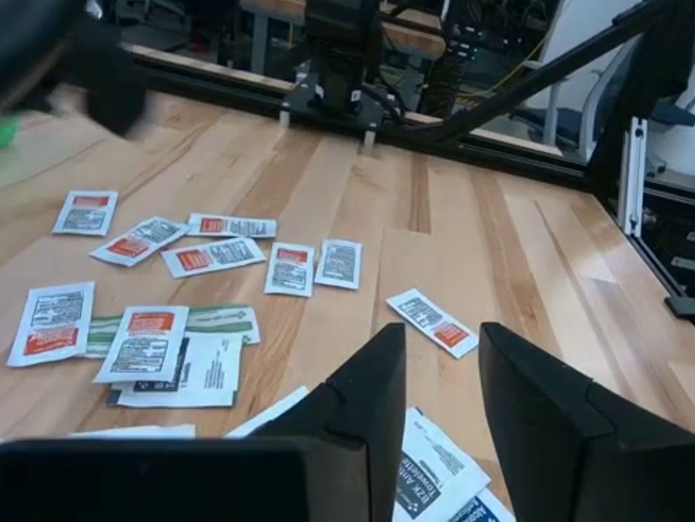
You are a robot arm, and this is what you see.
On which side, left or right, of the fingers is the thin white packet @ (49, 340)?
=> left
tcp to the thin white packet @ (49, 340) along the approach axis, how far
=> 11.0 centimeters
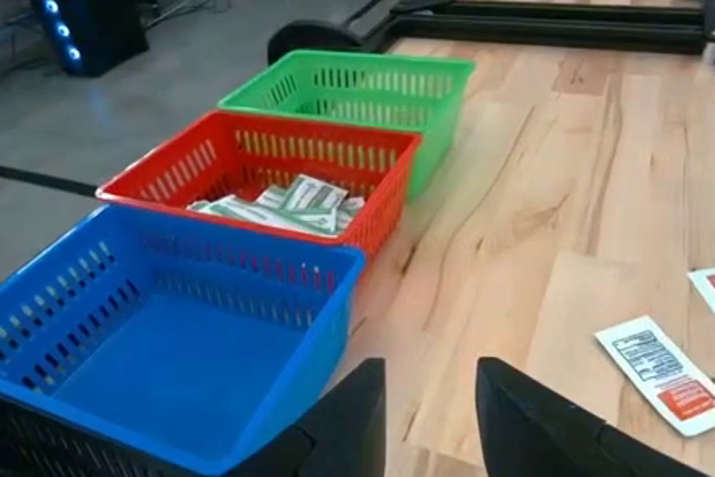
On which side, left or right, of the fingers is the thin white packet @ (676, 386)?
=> right
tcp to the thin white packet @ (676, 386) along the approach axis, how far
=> 10.9 centimeters
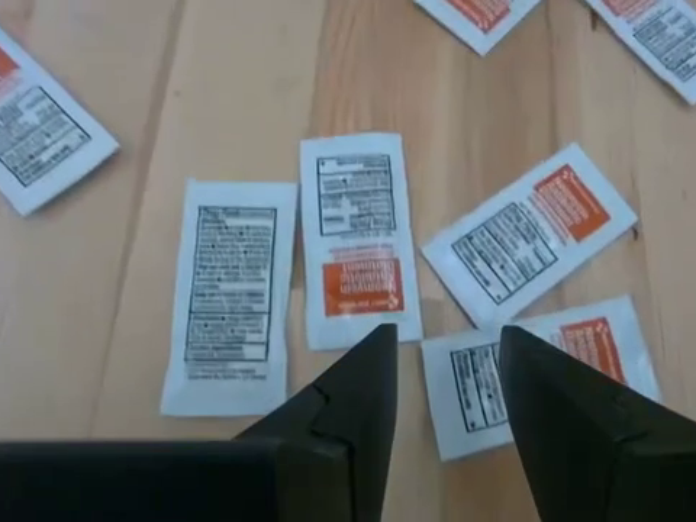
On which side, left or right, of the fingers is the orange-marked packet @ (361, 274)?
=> left
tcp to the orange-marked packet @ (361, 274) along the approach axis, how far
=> 2.7 centimeters
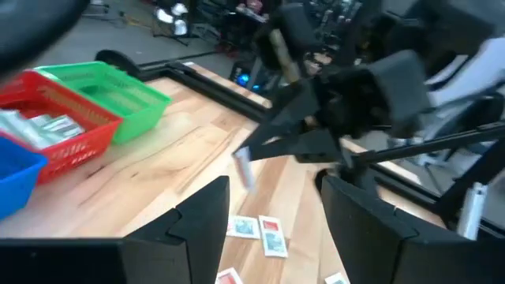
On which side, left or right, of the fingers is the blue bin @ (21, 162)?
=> left
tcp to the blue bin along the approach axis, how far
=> 11.7 centimeters
